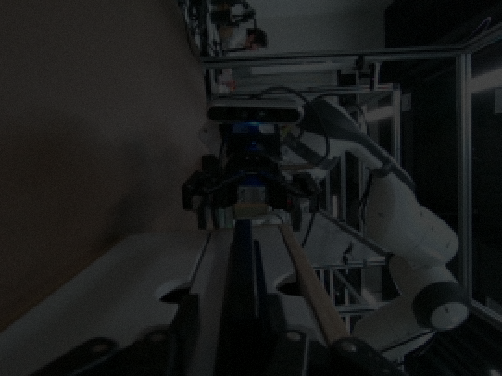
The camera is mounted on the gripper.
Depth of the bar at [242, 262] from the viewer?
7.2 in.
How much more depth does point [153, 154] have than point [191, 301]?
15.8 in.
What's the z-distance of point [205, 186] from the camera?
14.2 in.
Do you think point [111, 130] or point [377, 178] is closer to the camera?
Point [111, 130].
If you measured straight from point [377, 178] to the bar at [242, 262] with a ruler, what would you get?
18.9 in.
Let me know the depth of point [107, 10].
15.7 in.
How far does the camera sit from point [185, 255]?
11.4 in.
